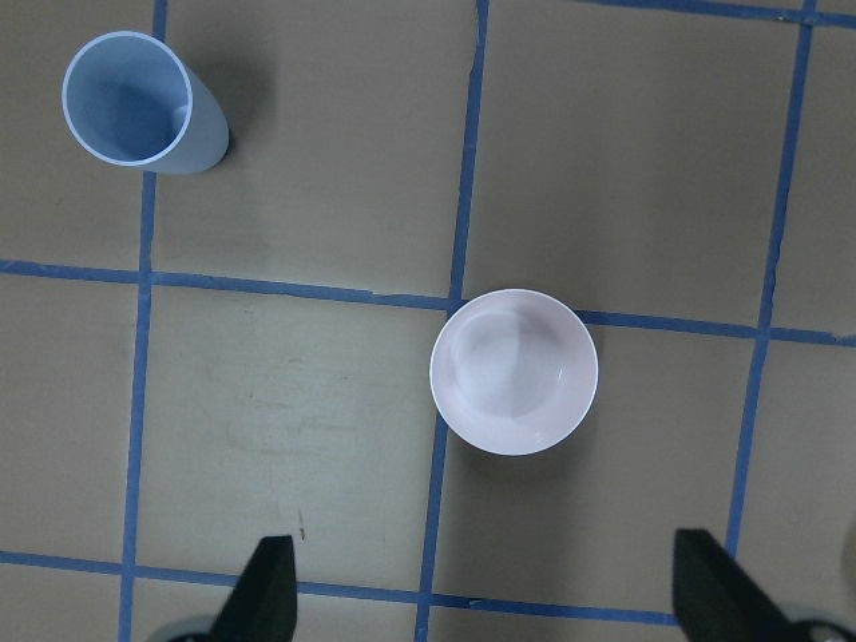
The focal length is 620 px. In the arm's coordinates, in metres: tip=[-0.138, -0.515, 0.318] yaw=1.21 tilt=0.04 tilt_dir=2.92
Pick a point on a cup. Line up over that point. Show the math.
Cup: at (141, 113)
Where the gripper would land: (450, 367)
Gap right in the image ≈ -0.223 m
Gap up in the image ≈ 0.193 m
Image right, in the arm's axes = (cos(yaw), sin(yaw)) = (cos(1.21), sin(1.21)) = (0.353, 0.936)
Image up, in the arm's axes = (-sin(yaw), cos(yaw)) = (-0.936, 0.353)
Move = gap right · image right + gap up · image up = -0.223 · (0.353, 0.936) + 0.193 · (-0.936, 0.353) = (-0.259, -0.141) m
Target = tip + move = (-0.138, -0.515) + (-0.259, -0.141) = (-0.397, -0.656) m
Length of the move = √((-0.259)² + (-0.141)²) = 0.295 m
Already lined up (within 0.02 m)? 0.295 ≥ 0.02, so no
